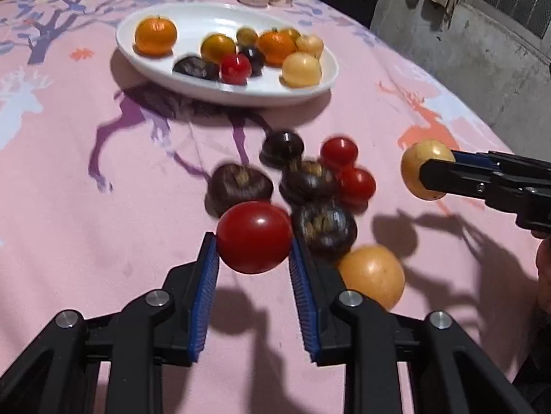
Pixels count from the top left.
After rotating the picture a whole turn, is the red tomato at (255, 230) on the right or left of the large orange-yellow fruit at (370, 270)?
Left

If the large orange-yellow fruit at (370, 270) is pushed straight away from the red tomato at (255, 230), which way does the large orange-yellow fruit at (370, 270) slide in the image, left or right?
Right

